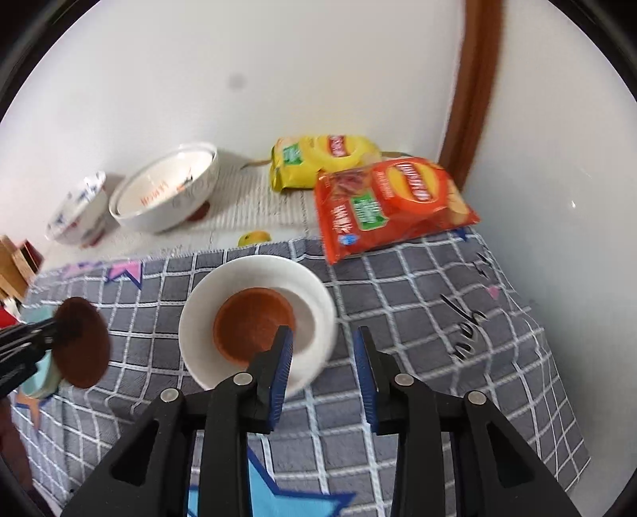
1. Farther one, point 423,108 or point 335,185?
Point 423,108
2. Farther one, point 212,369 or point 226,101?
Point 226,101
3. Farther one, point 118,275 or point 292,469?
Point 118,275
4. Let me check the distance from point 409,297 to point 335,185.
0.145 m
5. Please report the distance between the lens and point 409,297.
0.241 m
6. I'd like to know the distance between point 226,101 and point 292,469.
0.491 m
